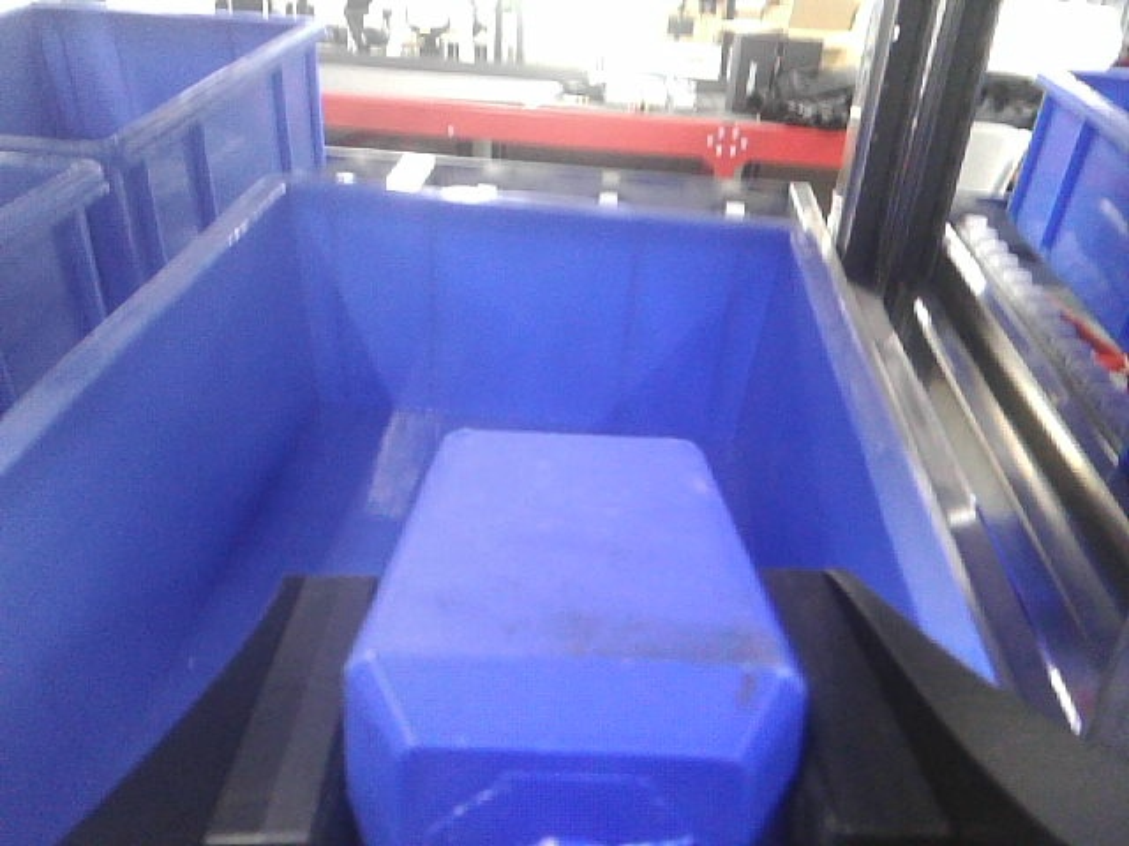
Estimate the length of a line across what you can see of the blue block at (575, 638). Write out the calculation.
Real size: about 3.8 cm
Edges: (358, 638), (782, 638)
Size in pixels = 782 - 358 = 424 px
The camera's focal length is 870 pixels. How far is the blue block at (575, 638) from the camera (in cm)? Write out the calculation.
Distance = focal length * real size / size in pixels = 870 * 3.8 / 424 = 7.8 cm
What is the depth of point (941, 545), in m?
0.313
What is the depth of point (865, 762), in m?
0.073
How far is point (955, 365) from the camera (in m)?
0.781
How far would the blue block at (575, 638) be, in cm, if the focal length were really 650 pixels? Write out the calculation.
Distance = focal length * real size / size in pixels = 650 * 3.8 / 424 = 5.8 cm
